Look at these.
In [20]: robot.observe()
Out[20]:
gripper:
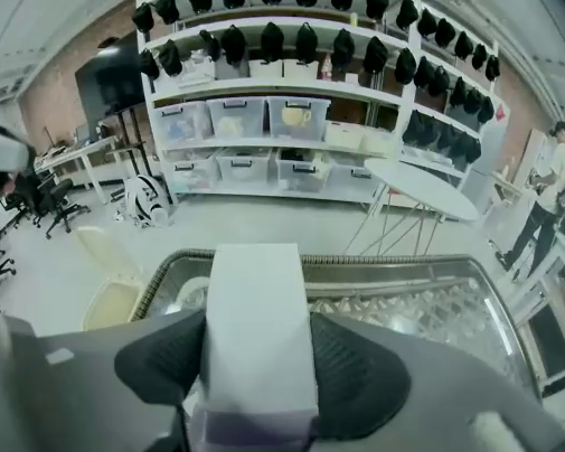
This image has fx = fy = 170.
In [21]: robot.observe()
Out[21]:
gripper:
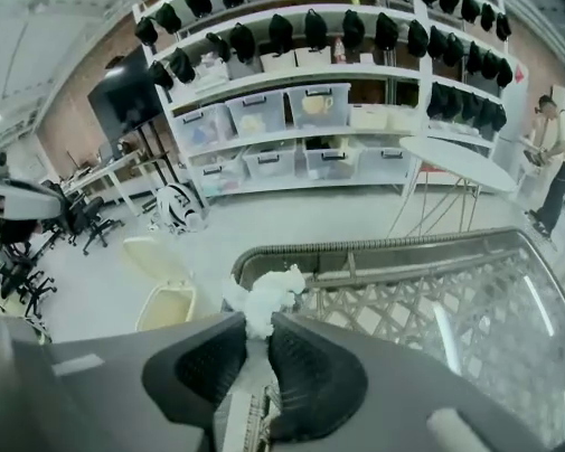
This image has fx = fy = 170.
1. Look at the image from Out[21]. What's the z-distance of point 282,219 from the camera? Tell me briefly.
Depth: 4.5ft.
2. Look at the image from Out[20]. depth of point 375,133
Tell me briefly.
Approximately 3.5ft.
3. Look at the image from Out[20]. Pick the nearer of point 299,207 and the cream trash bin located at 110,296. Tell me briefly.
That's the cream trash bin located at 110,296.
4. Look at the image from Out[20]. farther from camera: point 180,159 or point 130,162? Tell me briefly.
Point 130,162 is further away.
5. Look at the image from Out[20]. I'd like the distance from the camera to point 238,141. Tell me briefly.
It's 3.9ft away.
